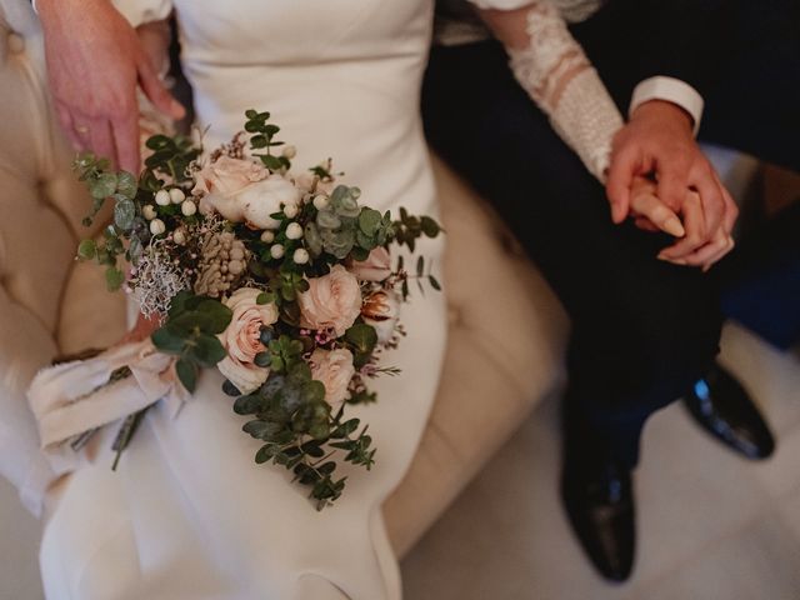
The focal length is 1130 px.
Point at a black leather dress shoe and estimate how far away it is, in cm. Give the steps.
Location: (603, 516)
Edge pixels: (589, 469), (621, 580)
Apparent size = √((621 - 589)² + (580 - 469)²) = 116 px
Actual size ≈ 16.3 cm
Depth = focal length × actual size / apparent size = 1130 × 16.3 / 116 = 158.8 cm
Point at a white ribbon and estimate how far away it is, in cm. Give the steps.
Location: (98, 398)
Edge pixels: (38, 423), (174, 361)
Apparent size = √((174 - 38)² + (423 - 361)²) = 149 px
Actual size ≈ 14.9 cm
Depth = focal length × actual size / apparent size = 1130 × 14.9 / 149 = 113.0 cm
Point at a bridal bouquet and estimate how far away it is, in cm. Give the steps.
Location: (263, 286)
Edge pixels: (146, 144), (371, 463)
Apparent size = √((371 - 146)² + (463 - 144)²) = 390 px
Actual size ≈ 34.2 cm
Depth = focal length × actual size / apparent size = 1130 × 34.2 / 390 = 99.1 cm
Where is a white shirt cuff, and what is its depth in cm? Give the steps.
Location: (669, 95)
Edge pixels: (635, 88), (703, 104)
Apparent size = √((703 - 635)² + (104 - 88)²) = 70 px
Actual size ≈ 8.1 cm
Depth = focal length × actual size / apparent size = 1130 × 8.1 / 70 = 130.8 cm
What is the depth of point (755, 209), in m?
1.863
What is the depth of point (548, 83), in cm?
136.1
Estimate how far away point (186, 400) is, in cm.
115.9
